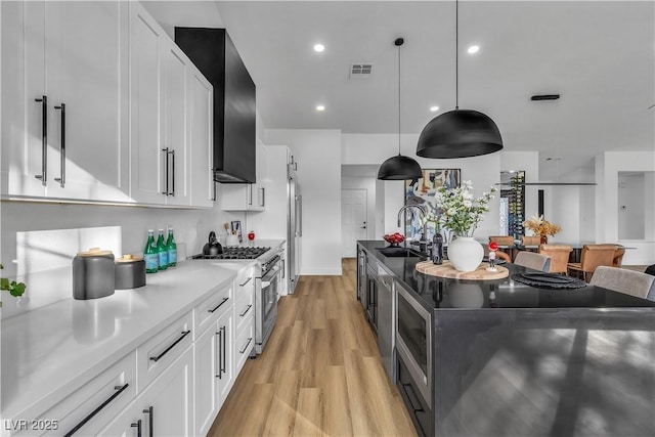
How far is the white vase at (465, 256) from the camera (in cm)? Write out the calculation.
Edge pixels: (447, 254), (484, 254)
Real size ~ 23.4 cm
Size in pixels = 484 - 447 = 37 px
Focal length ~ 300 px
Depth = focal length * real size / size in pixels = 300 * 23.4 / 37 = 189.7 cm
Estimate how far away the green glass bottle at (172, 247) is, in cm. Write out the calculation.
Edge pixels: (170, 227), (172, 266)
Real size ~ 29.4 cm
Size in pixels = sqrt((172 - 170)**2 + (266 - 227)**2) = 39 px
Depth = focal length * real size / size in pixels = 300 * 29.4 / 39 = 226.2 cm
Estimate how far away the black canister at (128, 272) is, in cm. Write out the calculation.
Edge pixels: (130, 254), (130, 289)
Real size ~ 18.4 cm
Size in pixels = 289 - 254 = 35 px
Depth = focal length * real size / size in pixels = 300 * 18.4 / 35 = 157.7 cm
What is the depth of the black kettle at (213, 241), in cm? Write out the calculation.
Edge pixels: (212, 230), (212, 255)
Real size ~ 23.8 cm
Size in pixels = 255 - 230 = 25 px
Depth = focal length * real size / size in pixels = 300 * 23.8 / 25 = 285.6 cm
